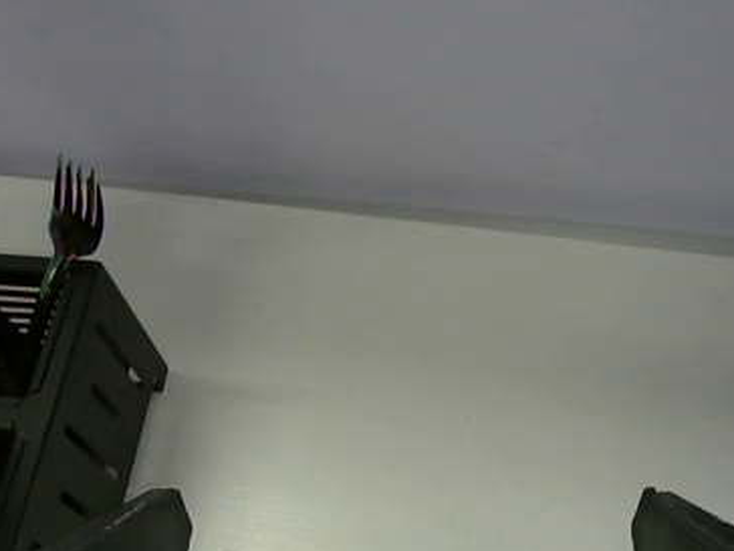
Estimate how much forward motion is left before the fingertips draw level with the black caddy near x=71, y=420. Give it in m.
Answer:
0.181 meters forward.
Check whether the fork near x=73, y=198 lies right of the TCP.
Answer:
no
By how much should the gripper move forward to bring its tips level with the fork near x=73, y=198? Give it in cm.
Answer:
25.4 centimeters along the approach axis.
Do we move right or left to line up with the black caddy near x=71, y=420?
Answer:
For the black caddy near x=71, y=420, it's left.
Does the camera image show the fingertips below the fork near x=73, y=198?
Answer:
Yes.
